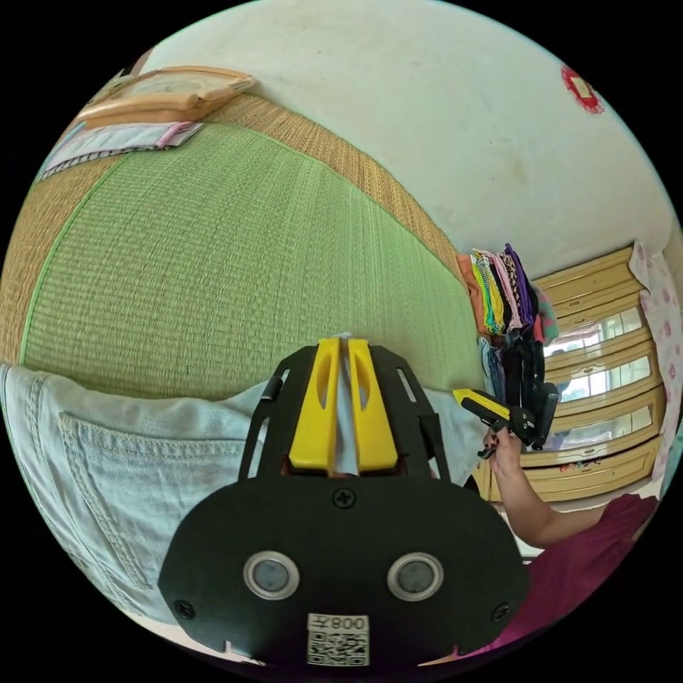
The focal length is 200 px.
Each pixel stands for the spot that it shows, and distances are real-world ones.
| measured distance pixel <487, 355> to pixel <478, 278> | 54.0 cm. |
| depth reading for pixel <478, 278> | 118.2 cm. |
| pixel <482, 289> distance from viewpoint | 116.9 cm. |
| pixel <481, 357> camera range | 112.6 cm. |
| pixel <487, 355> distance from lens | 111.9 cm. |
| pixel <482, 289>–pixel <481, 357> distance | 47.2 cm. |
